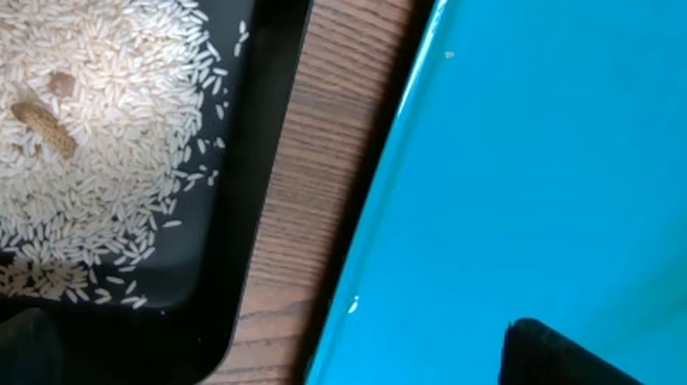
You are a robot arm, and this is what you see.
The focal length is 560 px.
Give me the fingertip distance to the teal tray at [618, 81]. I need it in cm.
23.0 centimeters
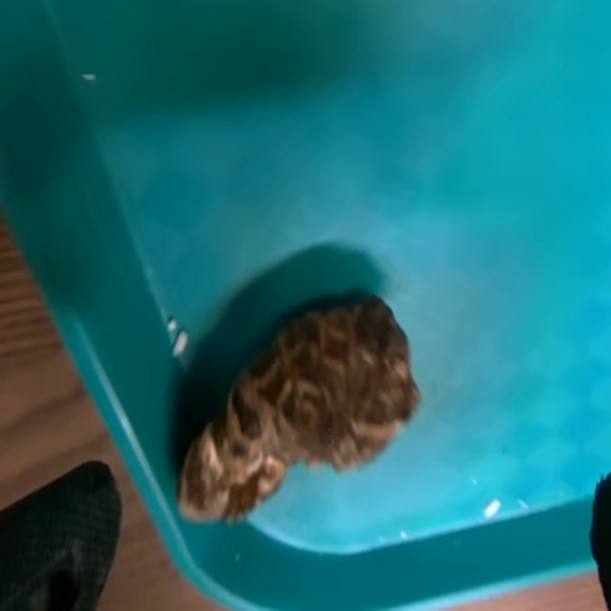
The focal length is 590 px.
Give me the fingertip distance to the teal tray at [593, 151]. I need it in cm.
9.2 centimeters
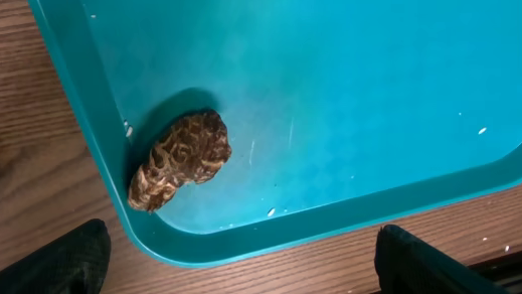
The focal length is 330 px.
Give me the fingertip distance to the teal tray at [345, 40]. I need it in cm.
12.7 centimeters
